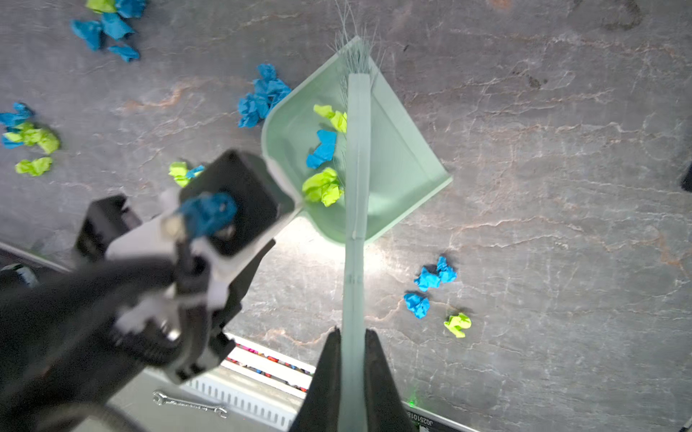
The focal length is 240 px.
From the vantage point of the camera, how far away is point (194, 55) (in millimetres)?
249

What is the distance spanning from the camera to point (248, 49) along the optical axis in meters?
0.24

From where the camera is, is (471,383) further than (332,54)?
Yes

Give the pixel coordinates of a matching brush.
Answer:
(358,149)

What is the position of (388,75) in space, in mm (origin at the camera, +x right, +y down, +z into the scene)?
(35, -112, 219)

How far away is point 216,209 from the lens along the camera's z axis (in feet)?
0.27

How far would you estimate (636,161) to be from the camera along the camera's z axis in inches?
7.88

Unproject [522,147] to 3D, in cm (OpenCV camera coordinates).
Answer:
(15.2, -5.0, 21.3)

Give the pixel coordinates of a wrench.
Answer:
(189, 404)

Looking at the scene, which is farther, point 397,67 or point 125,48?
point 125,48

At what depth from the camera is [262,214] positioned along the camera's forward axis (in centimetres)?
9.1

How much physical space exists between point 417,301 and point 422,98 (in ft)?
0.63

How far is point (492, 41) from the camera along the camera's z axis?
199 millimetres

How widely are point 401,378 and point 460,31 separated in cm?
34.9

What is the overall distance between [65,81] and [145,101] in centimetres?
11.1

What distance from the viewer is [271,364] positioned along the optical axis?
0.34 meters

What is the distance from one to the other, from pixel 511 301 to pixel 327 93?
0.879 ft

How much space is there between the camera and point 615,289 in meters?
0.23

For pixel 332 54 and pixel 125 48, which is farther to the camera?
pixel 125 48
